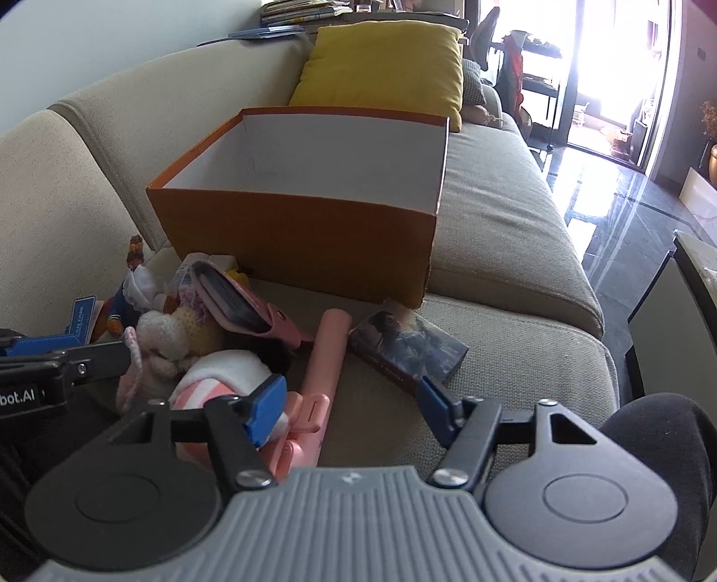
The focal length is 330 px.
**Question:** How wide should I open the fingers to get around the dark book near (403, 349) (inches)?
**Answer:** 2.2 inches

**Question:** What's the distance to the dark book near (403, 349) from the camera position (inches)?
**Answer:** 10.1 inches

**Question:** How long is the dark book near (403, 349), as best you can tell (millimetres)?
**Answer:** 87 millimetres

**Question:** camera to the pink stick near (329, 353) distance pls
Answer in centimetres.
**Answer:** 25.2 centimetres

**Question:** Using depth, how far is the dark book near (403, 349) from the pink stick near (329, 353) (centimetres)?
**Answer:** 5.7 centimetres

